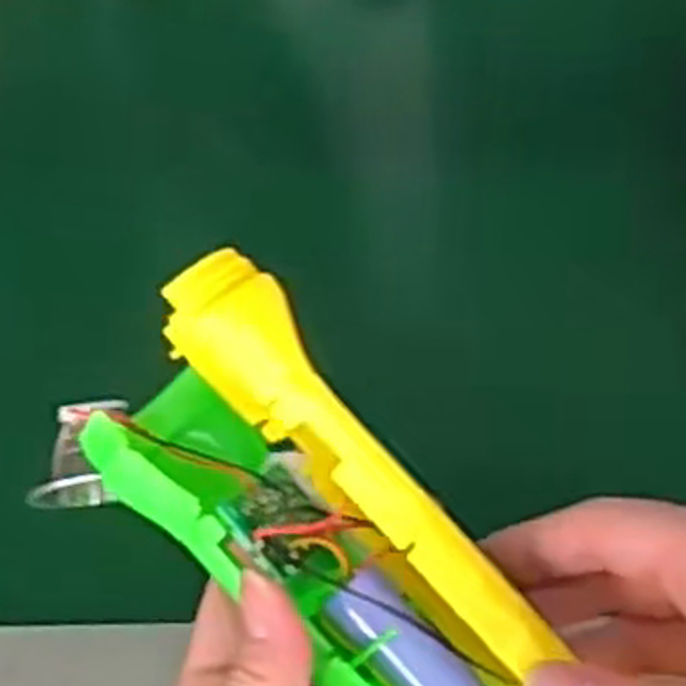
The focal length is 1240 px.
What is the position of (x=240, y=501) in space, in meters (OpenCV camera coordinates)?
(-0.027, 0.041, 0.321)

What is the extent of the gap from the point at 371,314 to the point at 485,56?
0.194m

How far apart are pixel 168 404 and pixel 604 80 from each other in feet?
1.477

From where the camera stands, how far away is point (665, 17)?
0.694 m

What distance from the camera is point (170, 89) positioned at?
0.988 m

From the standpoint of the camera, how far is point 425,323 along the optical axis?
84.3cm

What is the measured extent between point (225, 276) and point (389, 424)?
1.882 ft

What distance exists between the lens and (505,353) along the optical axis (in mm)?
819

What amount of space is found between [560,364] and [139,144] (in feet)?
1.306

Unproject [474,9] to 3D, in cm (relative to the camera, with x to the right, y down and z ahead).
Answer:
(7.5, -19.0, 73.8)

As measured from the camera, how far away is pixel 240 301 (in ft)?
1.012

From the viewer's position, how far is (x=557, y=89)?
74.0 cm

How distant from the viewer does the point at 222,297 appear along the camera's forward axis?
30.6 cm

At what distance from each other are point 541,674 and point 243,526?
0.083 meters

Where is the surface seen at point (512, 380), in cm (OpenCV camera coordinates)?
(11.1, 2.6, 82.1)

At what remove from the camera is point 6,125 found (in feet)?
3.190

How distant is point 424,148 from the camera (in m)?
0.801
